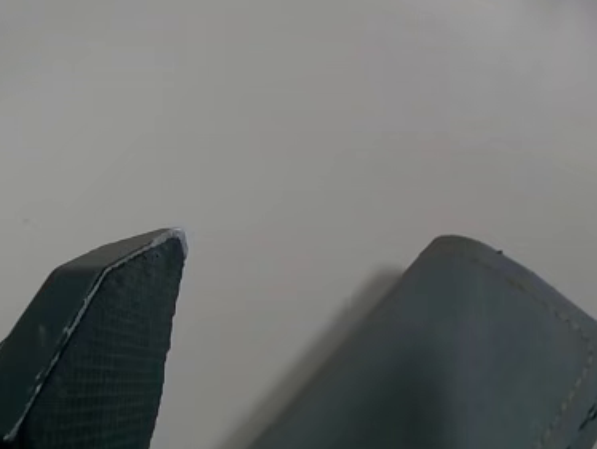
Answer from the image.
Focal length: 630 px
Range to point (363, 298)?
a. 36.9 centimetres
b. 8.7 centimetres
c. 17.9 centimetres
c

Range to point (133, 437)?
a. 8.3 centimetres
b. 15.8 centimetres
a

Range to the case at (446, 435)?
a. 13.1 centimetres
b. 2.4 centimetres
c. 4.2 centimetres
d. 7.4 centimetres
a

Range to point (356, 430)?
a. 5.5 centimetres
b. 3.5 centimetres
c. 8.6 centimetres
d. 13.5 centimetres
d

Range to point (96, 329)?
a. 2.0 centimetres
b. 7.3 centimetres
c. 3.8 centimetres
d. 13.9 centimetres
b

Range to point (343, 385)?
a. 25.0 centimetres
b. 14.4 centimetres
b

